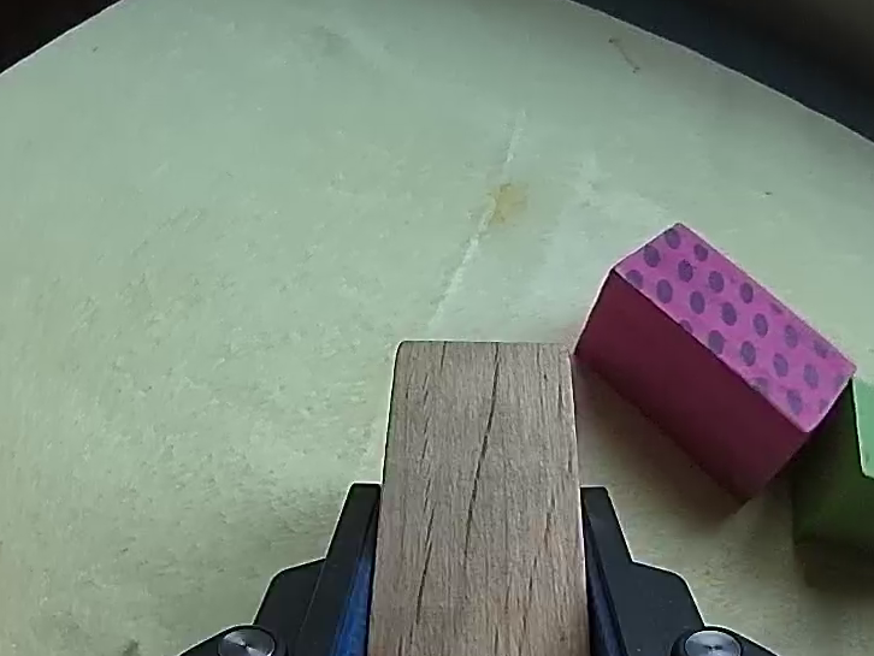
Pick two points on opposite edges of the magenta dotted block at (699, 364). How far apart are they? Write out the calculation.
Real span: about 4.1 cm
Edges: (651, 420), (766, 289)
Apparent span = sqrt((766 - 651)^2 + (420 - 289)^2) = 174 px
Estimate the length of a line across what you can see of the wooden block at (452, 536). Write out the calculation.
Real span: about 2.7 cm
Edges: (378, 536), (579, 536)
Apparent span = 579 - 378 = 201 px
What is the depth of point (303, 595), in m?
0.09
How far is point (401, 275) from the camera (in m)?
0.19
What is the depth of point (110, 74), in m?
0.22
